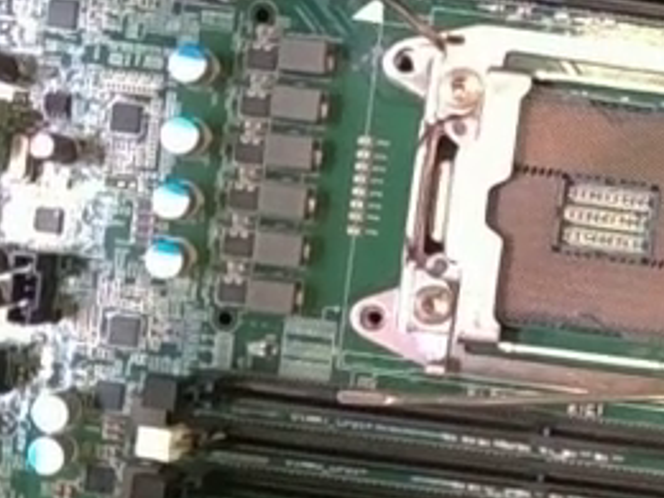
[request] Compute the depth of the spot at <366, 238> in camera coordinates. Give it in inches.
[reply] 8.8 inches
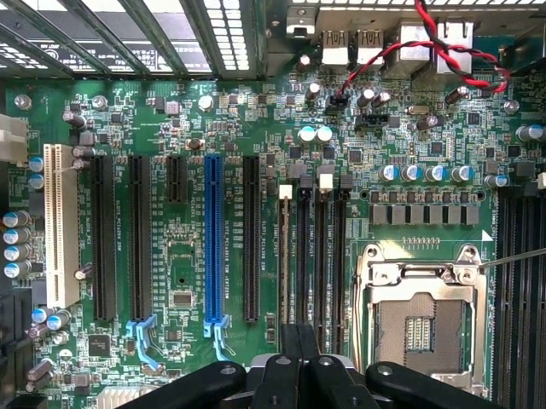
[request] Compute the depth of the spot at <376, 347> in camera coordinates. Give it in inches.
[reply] 7.5 inches
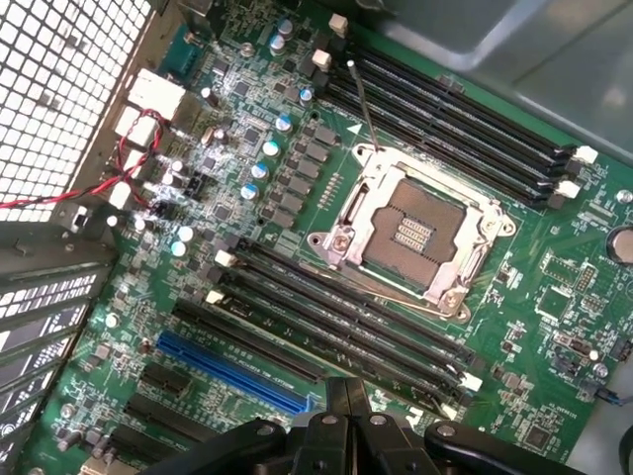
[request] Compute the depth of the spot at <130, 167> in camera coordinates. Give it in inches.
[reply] 8.1 inches
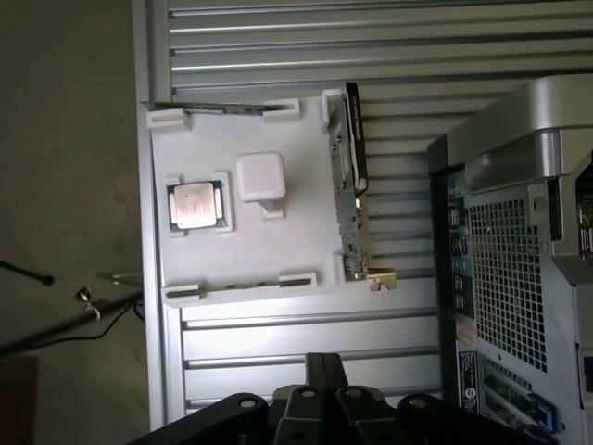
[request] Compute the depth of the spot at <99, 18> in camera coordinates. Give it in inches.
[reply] 49.9 inches
